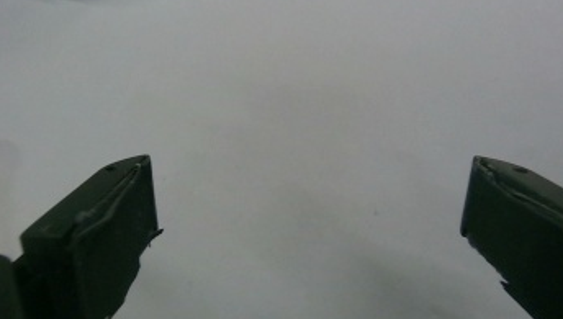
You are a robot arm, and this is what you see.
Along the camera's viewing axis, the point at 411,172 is 15 cm out.
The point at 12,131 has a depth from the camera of 17 cm.
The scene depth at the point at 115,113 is 17 cm.
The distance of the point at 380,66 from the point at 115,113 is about 14 cm.
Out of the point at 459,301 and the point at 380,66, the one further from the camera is the point at 380,66.
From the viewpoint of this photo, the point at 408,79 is 18 cm away.
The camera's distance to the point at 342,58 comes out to 19 cm.
